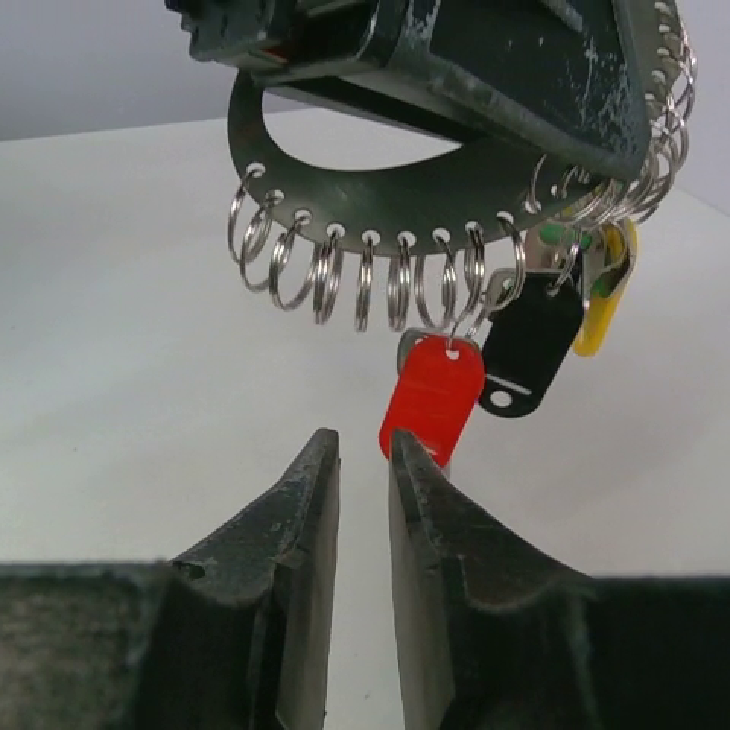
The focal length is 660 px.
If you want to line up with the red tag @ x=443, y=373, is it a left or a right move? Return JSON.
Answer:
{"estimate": "right"}
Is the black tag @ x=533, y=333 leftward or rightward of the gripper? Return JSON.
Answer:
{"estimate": "right"}
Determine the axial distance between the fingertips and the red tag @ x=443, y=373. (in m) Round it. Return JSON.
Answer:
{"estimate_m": 0.02}
